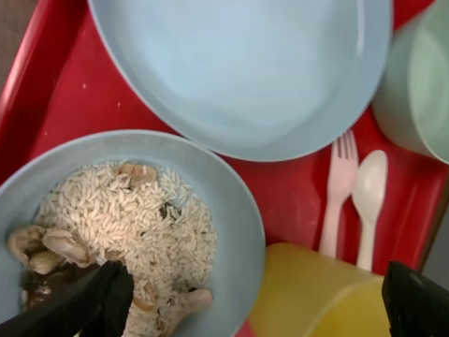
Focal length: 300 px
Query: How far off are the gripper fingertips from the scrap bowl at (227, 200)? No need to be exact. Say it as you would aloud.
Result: Three inches.
